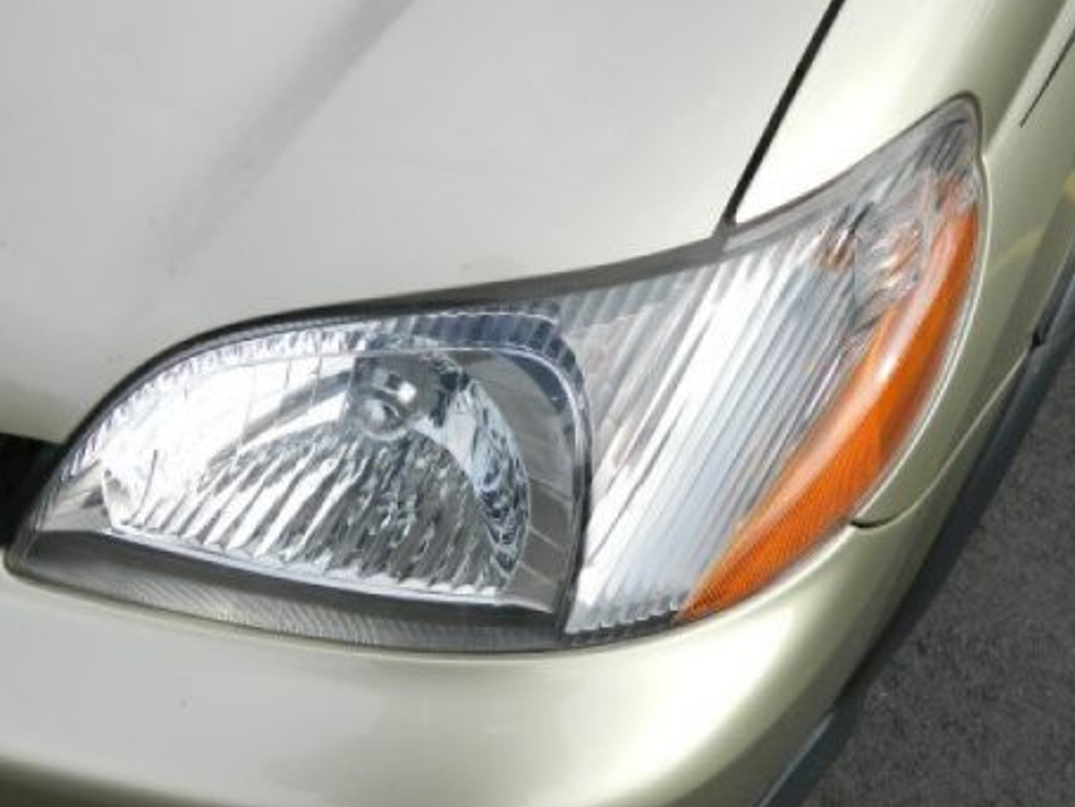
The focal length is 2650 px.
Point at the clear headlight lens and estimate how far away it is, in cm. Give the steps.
Position in the image: (538, 436)
Edges: (20, 571), (957, 315)
Size in pixels = sqrt((957 - 20)^2 + (571 - 315)^2) = 971 px
True size ≈ 44.5 cm
Distance from the camera = focal length * true size / size in pixels = 2650 * 44.5 / 971 = 121.4 cm
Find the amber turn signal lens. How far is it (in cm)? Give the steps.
Position in the image: (853, 424)
Edges: (687, 618), (976, 202)
Size in pixels = sqrt((976 - 687)^2 + (618 - 202)^2) = 507 px
True size ≈ 23.5 cm
Distance from the camera = focal length * true size / size in pixels = 2650 * 23.5 / 507 = 122.8 cm
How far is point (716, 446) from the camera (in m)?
1.20
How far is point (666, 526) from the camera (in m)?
1.20
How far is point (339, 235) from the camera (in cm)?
119.1
